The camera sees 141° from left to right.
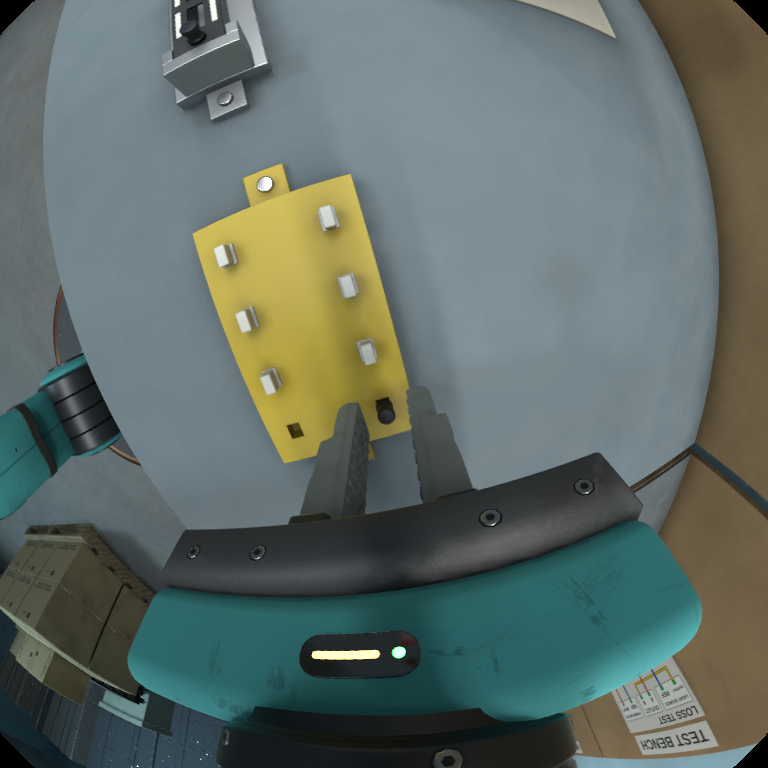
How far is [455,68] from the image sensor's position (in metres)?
0.118

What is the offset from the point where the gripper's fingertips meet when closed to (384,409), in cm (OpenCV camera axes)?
(-0.1, 0.0, 1.6)

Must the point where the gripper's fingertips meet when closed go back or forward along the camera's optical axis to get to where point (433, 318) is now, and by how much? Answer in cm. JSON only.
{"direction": "forward", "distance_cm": 2.8}

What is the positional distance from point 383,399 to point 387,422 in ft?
0.049

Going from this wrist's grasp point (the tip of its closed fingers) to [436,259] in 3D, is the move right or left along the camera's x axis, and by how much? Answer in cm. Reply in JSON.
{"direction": "right", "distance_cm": 2.8}

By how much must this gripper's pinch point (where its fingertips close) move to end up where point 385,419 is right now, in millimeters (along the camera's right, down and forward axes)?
(-1, 5, 18)

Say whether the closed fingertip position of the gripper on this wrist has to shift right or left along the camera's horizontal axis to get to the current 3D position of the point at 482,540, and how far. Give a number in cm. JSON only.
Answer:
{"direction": "right", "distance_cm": 1.6}

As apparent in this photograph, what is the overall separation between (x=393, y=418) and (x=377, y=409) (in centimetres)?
1.3

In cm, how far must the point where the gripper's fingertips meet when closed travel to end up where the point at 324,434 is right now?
5.3

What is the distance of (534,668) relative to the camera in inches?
1.01

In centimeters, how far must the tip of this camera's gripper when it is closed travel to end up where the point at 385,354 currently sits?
3.6

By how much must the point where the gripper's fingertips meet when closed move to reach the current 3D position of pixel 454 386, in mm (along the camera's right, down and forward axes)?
(44, -12, 46)

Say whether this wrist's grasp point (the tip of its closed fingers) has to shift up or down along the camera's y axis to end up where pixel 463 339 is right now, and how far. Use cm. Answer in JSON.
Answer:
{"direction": "up", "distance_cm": 4.1}

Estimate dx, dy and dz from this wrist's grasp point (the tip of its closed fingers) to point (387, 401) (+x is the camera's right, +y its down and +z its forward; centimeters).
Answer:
(0.0, -0.4, 2.6)

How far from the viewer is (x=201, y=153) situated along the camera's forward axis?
0.126 metres

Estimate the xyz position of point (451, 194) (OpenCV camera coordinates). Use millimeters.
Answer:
(38, -108, 153)

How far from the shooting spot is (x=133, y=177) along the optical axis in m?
0.121

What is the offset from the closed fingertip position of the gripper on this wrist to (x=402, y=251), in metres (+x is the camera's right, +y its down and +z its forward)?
(0.009, -0.088, 0.012)

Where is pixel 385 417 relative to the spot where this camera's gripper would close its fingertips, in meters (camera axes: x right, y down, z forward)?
(-0.001, 0.004, 0.018)
